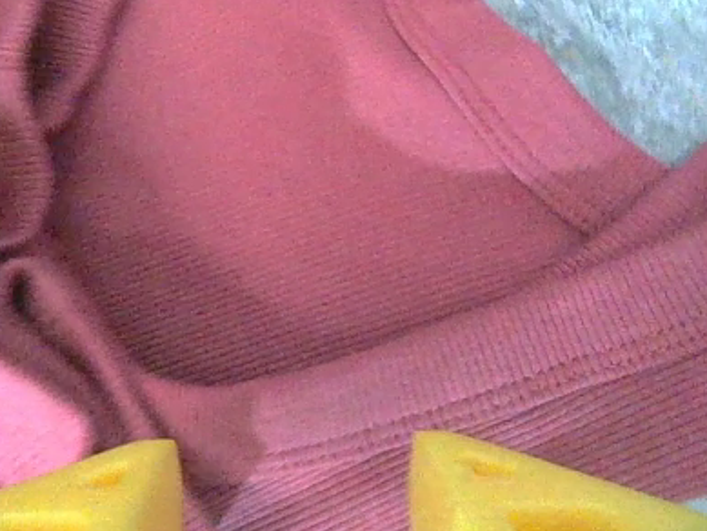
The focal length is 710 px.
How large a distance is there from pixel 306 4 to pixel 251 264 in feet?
0.19

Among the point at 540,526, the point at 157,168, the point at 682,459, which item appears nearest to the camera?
the point at 540,526

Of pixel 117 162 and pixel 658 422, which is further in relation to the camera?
pixel 117 162

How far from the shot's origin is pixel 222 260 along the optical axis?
0.489 ft

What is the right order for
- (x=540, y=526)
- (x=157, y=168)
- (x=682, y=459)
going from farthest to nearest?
(x=157, y=168) → (x=682, y=459) → (x=540, y=526)

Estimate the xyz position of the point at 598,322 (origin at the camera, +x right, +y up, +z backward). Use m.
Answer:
(0.043, -0.010, -0.132)

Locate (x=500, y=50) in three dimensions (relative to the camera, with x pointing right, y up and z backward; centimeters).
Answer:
(3.0, 4.5, -14.7)

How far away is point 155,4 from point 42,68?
29 mm

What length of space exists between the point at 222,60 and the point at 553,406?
0.10 m

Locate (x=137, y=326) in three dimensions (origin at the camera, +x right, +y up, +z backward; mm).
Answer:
(-46, -13, -150)

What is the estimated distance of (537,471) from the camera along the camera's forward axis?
0.269 feet

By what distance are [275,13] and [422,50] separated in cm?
3.3

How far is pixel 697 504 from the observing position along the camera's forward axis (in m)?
0.14

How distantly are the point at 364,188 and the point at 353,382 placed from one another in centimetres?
4.0

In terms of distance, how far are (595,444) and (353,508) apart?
0.04m

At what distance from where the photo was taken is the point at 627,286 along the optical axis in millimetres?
134

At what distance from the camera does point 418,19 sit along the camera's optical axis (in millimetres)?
149

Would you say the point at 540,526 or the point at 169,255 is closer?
the point at 540,526

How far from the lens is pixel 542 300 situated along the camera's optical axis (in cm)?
13.6

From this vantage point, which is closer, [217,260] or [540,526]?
[540,526]

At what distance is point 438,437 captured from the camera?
9.1 centimetres

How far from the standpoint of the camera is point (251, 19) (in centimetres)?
15.1

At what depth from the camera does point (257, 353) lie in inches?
5.81
